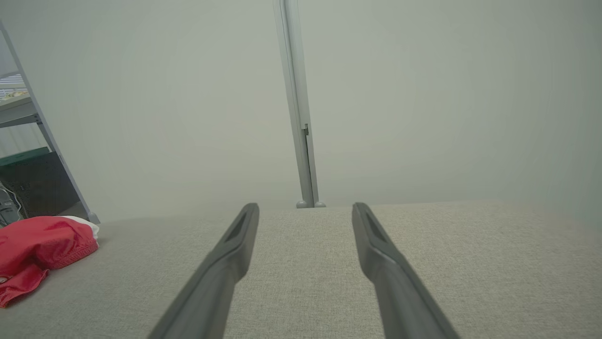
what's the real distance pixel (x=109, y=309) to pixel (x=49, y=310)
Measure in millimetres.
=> Approximately 99 millimetres
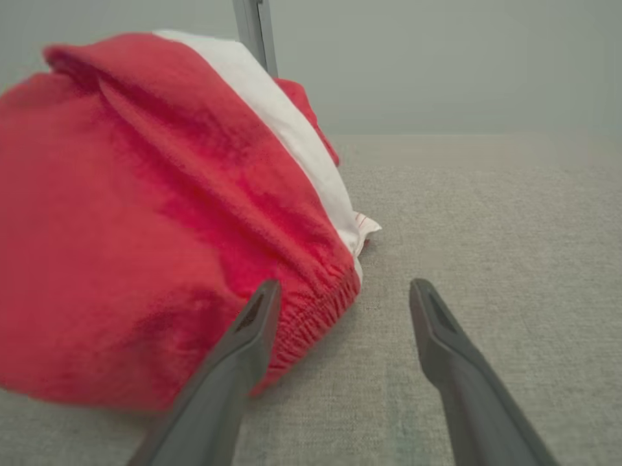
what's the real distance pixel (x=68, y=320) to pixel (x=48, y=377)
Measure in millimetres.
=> Approximately 13 millimetres
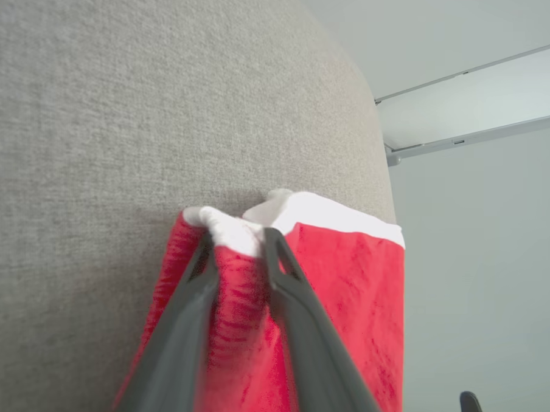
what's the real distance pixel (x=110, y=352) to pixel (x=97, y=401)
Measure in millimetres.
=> Approximately 15 millimetres
